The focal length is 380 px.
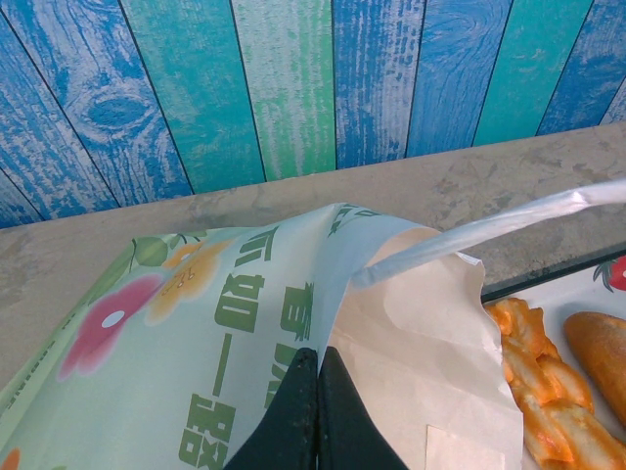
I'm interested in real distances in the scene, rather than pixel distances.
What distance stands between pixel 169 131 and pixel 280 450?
1.424ft

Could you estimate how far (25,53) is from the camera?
34.5 cm

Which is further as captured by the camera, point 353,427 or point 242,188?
point 242,188

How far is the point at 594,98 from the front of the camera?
50.0cm

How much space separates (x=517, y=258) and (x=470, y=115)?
0.20m

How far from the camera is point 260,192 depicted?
46.9 cm

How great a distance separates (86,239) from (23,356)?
13.9 cm

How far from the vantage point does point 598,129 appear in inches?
19.96

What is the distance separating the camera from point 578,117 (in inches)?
20.35

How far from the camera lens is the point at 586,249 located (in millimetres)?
388

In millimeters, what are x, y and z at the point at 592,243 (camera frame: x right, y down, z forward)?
(288, 8, 393)

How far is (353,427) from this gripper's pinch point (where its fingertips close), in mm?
37

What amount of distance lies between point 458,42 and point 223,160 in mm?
298

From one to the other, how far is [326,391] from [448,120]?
18.88 inches

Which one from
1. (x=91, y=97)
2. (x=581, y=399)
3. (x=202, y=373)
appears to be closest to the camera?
(x=202, y=373)

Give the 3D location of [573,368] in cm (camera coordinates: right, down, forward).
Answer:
(20.5, 10.6, 30.0)

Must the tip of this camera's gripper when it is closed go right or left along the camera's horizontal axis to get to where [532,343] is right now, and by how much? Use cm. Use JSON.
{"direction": "right", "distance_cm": 17.2}

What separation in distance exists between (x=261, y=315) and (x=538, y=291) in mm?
308

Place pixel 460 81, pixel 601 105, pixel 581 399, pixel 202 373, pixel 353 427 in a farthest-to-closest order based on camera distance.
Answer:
pixel 601 105 > pixel 460 81 > pixel 581 399 > pixel 202 373 > pixel 353 427

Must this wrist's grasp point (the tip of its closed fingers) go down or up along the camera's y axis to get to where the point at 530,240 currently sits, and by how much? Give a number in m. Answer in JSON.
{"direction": "up", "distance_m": 0.028}

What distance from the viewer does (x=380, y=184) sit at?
46.6 cm

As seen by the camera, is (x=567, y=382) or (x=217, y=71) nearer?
(x=567, y=382)

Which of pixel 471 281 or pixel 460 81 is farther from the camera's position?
pixel 460 81

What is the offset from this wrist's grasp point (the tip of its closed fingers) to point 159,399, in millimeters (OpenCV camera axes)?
(-57, 26, 42)

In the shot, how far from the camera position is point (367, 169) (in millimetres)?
485

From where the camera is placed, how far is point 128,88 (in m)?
0.39

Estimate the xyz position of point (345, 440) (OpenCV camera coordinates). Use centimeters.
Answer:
(0.5, 3.0, 5.6)
